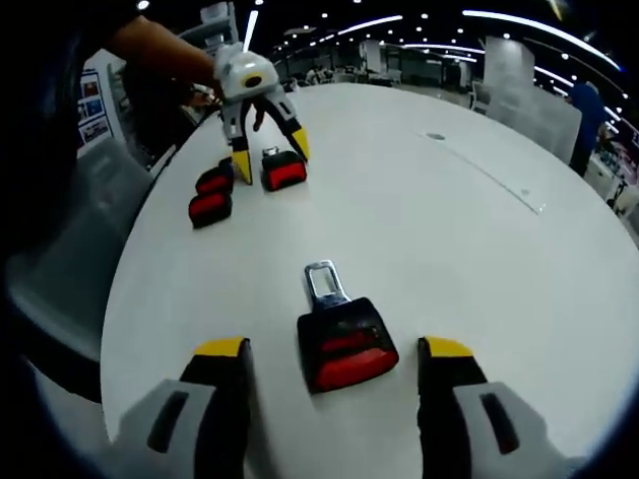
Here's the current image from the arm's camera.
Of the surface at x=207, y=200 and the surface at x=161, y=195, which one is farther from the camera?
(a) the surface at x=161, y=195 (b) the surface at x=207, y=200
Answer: (a) the surface at x=161, y=195
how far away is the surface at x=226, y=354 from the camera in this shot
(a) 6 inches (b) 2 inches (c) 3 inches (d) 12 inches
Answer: (c) 3 inches
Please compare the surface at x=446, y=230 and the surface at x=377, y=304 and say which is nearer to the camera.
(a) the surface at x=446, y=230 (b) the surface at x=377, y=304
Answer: (b) the surface at x=377, y=304
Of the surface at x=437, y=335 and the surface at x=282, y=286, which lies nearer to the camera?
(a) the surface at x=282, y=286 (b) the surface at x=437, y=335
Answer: (b) the surface at x=437, y=335
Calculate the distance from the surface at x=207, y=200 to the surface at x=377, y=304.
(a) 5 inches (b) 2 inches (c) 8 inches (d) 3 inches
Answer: (c) 8 inches
